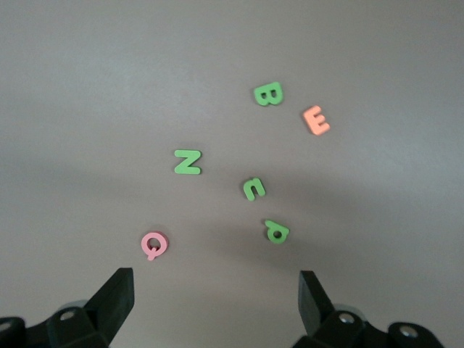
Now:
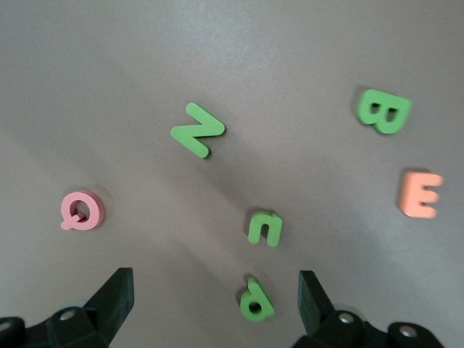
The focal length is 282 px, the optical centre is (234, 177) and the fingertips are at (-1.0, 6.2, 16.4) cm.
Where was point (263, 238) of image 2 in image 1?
[256, 194]
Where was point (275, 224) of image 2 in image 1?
[257, 182]
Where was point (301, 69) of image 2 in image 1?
[217, 99]
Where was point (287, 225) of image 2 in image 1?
[263, 179]
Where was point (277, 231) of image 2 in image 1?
[260, 186]
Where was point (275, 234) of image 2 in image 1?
[260, 188]
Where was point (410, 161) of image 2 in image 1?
[300, 107]
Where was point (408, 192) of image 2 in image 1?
[309, 123]
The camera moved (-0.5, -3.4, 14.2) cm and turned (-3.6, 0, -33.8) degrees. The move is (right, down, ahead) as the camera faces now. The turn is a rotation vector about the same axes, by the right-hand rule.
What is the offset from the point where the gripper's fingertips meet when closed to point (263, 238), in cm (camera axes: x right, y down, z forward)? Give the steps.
In image 1: (256, 194)
Lens distortion: small
Corrected for the turn = (256, 194) rotated by (3.6, 0, 33.8) degrees = (248, 187)
Disparity in y = 187 - 238 = -51 px
Pixels from centre = 187 - 177 = 10 px
Depth = (focal length * move down - pixels from centre * move ahead) / disparity = (282 * (-3.4) - 10 * 14.2) / (-51) = (-958.8 - 142) / (-51) = -1100.8 / (-51) = 21.6 cm
Right of the camera = (x - centre x) * depth / focal length = (263 - 234) * 21.6 / 282 = 2.2 cm
Down from the camera = (y - centre y) * depth / focal length = (238 - 177) * 21.6 / 282 = 4.7 cm
Offset = (right, down, depth) - fingertips = (2.2, 4.7, 21.6) - (-1.0, 6.2, 16.4) = (3.2, -1.5, 5.2) cm
Between the fingers? no
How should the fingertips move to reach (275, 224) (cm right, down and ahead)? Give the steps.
In image 1: (257, 182)
Lens distortion: small
Corrected for the turn = (257, 182) rotated by (3.6, 0, 33.8) degrees = (255, 177)
Disparity in y = 177 - 224 = -47 px
Pixels from centre = 177 - 177 = 0 px
Depth = (focal length * move down - pixels from centre * move ahead) / disparity = (282 * (-3.4) - 0 * 14.2) / (-47) = (-958.8 - 0) / (-47) = -958.8 / (-47) = 20.4 cm
Right of the camera = (x - centre x) * depth / focal length = (275 - 234) * 20.4 / 282 = 3.0 cm
Down from the camera = (y - centre y) * depth / focal length = (224 - 177) * 20.4 / 282 = 3.4 cm
Offset = (right, down, depth) - fingertips = (3.0, 3.4, 20.4) - (-1.0, 6.2, 16.4) = (4.0, -2.8, 4.0) cm
Between the fingers? no
